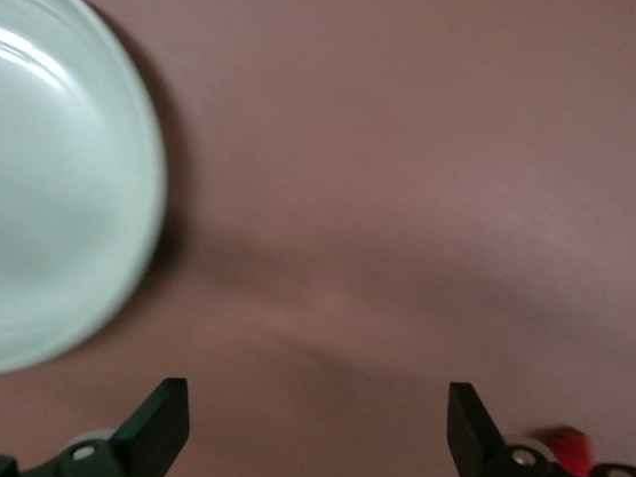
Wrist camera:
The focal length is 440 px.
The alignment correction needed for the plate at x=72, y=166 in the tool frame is 126 millimeters left and 93 millimeters up.
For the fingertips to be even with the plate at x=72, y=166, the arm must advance 62 millimeters.
